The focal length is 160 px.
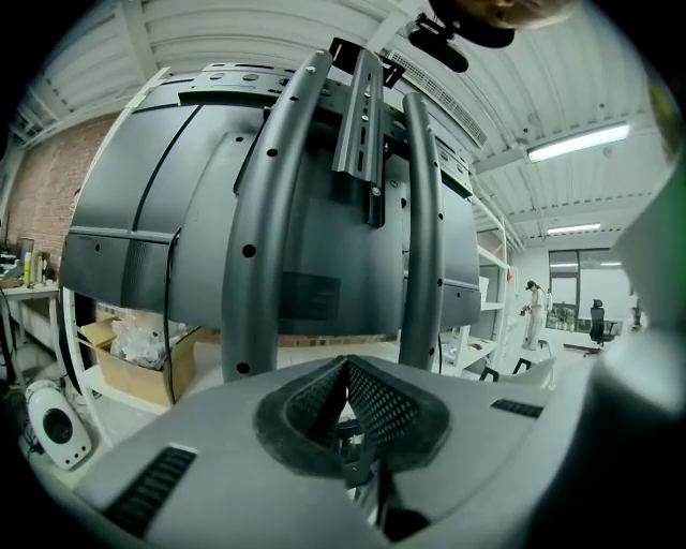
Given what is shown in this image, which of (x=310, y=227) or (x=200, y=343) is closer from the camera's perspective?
(x=310, y=227)

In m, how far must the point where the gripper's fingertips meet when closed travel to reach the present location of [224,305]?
0.107

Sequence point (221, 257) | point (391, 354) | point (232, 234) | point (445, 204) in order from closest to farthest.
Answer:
point (232, 234) < point (221, 257) < point (445, 204) < point (391, 354)

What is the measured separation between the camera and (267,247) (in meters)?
0.117

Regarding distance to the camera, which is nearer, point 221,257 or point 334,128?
point 221,257

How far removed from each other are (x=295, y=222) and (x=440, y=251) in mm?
199

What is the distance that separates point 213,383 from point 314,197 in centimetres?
80.1

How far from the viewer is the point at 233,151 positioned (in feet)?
0.603

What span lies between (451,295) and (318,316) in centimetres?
31.4

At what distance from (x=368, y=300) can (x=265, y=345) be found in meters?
0.163

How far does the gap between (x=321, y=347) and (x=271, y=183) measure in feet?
3.862

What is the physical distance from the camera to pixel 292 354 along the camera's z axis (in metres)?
0.946

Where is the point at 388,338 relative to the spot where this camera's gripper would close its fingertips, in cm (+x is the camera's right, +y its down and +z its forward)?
(39.4, 52.1, 128.7)

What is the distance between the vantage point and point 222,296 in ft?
0.368

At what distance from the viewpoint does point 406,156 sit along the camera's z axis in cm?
26.5

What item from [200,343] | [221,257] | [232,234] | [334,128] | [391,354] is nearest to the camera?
[232,234]

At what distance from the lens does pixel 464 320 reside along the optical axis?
14.13 inches

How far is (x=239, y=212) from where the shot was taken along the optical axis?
0.369 feet

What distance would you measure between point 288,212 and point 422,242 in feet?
0.551

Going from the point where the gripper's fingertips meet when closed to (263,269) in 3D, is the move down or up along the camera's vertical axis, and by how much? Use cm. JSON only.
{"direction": "up", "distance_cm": 5.8}

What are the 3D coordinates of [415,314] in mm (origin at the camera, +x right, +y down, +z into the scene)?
(91, 50, 195)

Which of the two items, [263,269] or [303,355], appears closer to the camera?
[263,269]

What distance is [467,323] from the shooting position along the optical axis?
36.7cm

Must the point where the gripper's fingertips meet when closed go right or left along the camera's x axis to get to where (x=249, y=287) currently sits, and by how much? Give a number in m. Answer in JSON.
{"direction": "left", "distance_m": 0.080}

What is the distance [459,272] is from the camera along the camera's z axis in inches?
16.11

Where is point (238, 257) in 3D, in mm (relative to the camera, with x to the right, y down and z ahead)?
(-80, -13, 109)

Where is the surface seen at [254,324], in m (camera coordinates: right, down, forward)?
(-0.068, 0.037, 0.111)
